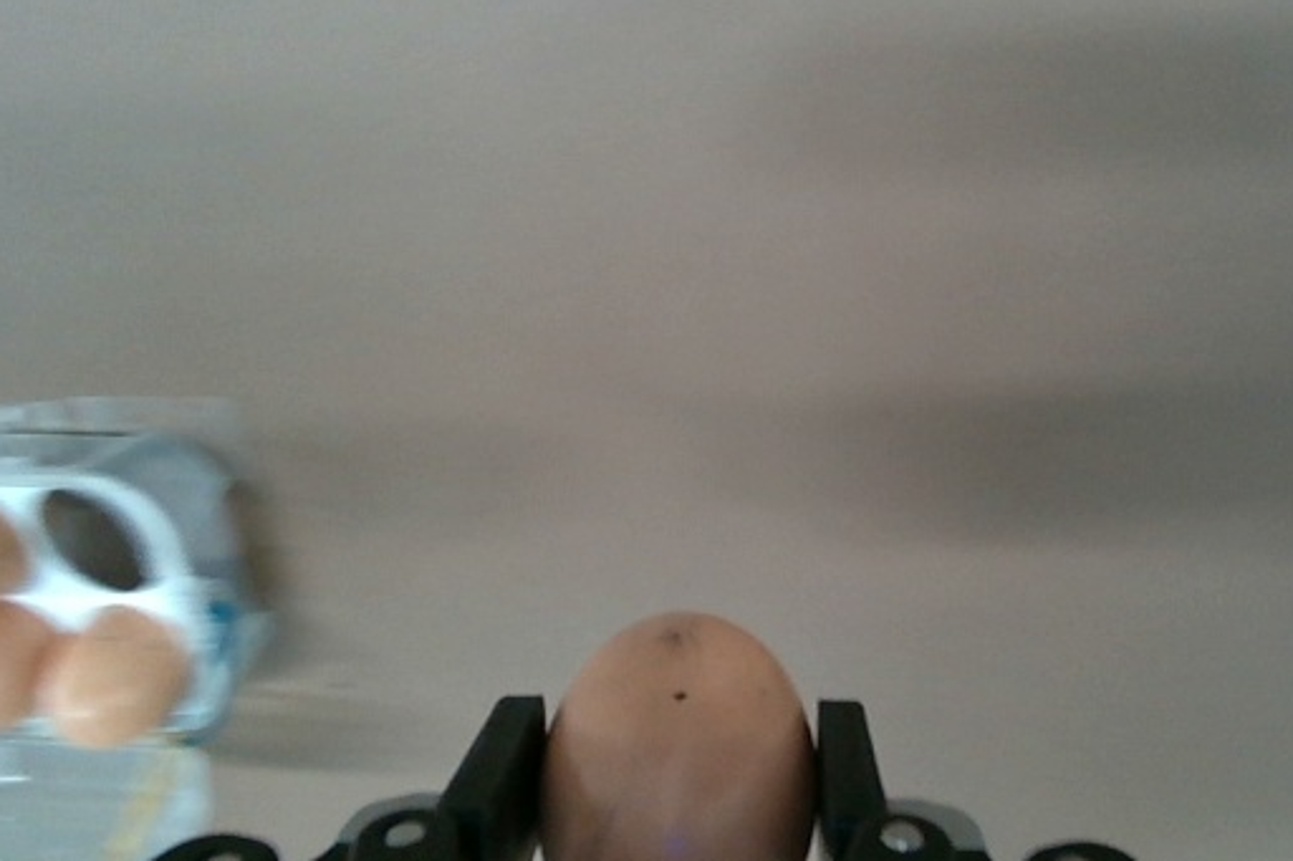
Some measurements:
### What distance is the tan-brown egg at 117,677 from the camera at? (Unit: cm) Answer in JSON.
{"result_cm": 30.2}

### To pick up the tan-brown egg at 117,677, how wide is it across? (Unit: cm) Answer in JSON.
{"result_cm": 4.6}

